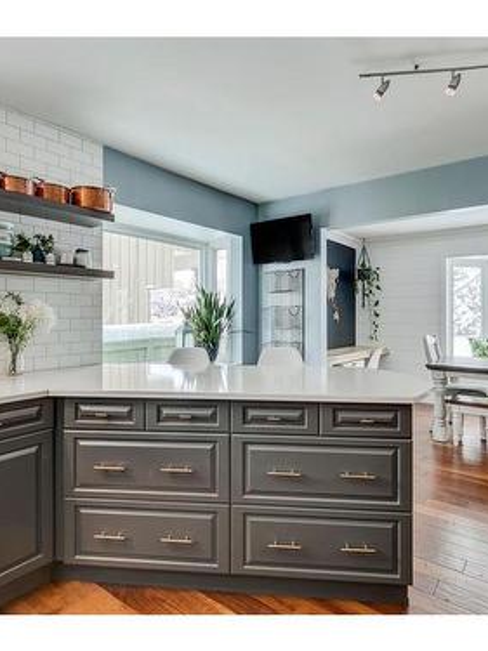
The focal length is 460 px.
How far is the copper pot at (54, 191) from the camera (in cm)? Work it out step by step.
Edges: (34, 187), (70, 195)
Physical size ≈ 20.7 cm
Size in pixels = √((70 - 34)² + (195 - 187)²) = 37 px
Depth = focal length · physical size / size in pixels = 460 · 20.7 / 37 = 257.4 cm
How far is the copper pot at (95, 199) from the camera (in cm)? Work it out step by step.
Edges: (71, 194), (114, 200)
Physical size ≈ 25.2 cm
Size in pixels = √((114 - 71)² + (200 - 194)²) = 43 px
Depth = focal length · physical size / size in pixels = 460 · 25.2 / 43 = 269.6 cm
